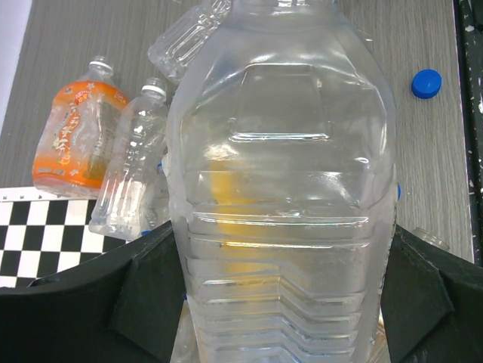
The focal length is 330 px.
Between the bottle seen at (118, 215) and the blue cap seen at (426, 81), which one is actually bigger? Format: JSON
Answer:
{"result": "bottle"}
Answer right or left: where is the bottle relative to the blue cap seen at (426, 81) in the photo? Format: JSON
Answer:
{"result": "left"}
Which direction in the image, down or up, should the blue cap seen at (426, 81) be moved toward the bottle? Format: JSON
Answer:
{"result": "down"}
